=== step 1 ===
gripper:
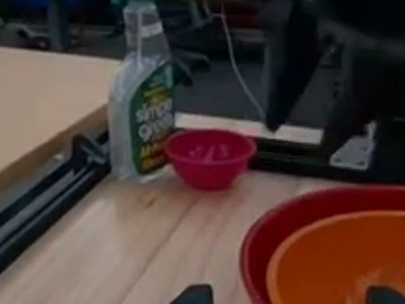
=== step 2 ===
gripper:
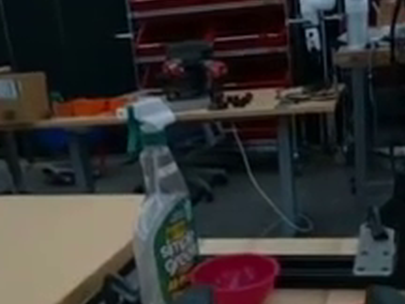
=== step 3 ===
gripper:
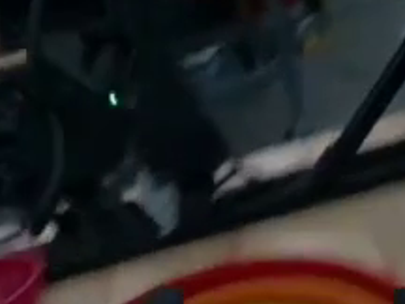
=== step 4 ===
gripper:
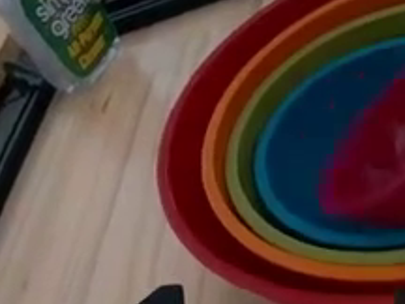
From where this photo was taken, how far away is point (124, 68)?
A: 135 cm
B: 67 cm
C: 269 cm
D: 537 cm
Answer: B
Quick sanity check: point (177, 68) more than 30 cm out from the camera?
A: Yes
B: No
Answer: A
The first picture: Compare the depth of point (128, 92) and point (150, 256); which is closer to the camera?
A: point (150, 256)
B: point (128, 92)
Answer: A
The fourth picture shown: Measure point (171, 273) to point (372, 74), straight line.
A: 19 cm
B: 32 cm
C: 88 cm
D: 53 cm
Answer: A
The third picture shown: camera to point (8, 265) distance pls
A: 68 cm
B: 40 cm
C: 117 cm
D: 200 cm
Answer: A
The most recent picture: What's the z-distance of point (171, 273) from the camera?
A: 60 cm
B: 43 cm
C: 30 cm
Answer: B
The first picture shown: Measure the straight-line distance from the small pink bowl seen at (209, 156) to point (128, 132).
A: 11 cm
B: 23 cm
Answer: A
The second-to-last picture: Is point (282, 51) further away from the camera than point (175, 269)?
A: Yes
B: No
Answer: A
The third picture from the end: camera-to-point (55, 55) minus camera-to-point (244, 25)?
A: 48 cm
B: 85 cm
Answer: B
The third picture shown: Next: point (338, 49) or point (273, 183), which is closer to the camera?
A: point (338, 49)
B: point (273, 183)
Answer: B
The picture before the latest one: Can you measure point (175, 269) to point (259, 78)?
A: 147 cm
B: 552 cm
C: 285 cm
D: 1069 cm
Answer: C
